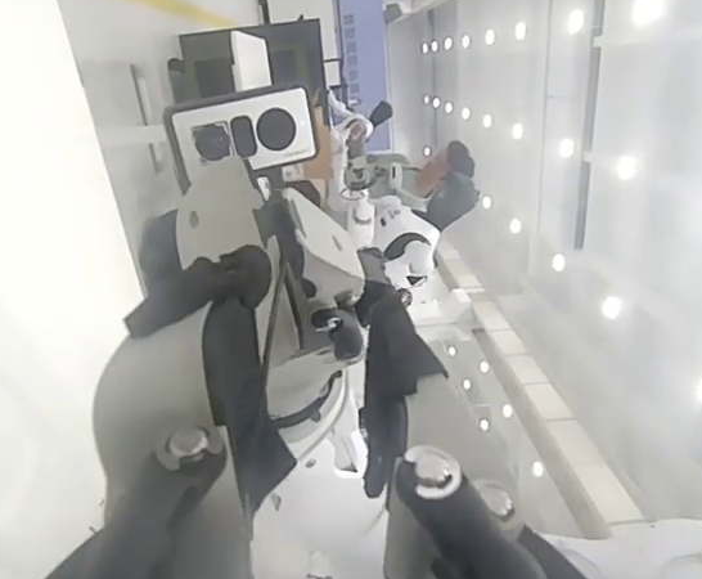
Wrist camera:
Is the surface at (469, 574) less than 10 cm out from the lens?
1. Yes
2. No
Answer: 1
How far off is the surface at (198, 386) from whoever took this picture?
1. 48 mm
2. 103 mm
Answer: 2
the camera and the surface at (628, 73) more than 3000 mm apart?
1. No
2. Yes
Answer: 2
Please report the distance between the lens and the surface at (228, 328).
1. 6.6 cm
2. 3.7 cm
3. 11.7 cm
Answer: 3
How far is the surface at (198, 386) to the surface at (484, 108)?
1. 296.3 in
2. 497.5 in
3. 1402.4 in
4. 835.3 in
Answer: 1
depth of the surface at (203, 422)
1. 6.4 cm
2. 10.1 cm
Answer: 2
